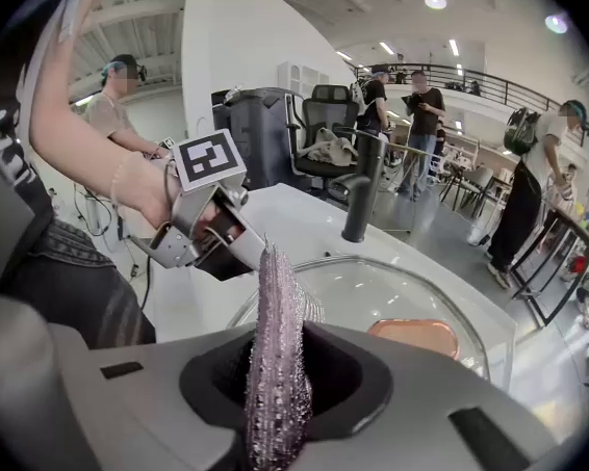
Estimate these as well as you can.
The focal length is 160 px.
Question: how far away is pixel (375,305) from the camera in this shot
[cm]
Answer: 18.0 cm.

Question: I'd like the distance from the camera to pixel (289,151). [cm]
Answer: 133.9 cm.

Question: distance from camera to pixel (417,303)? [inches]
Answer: 6.8 in.

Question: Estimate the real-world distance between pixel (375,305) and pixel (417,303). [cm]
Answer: 6.6 cm.

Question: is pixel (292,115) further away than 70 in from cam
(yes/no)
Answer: No.

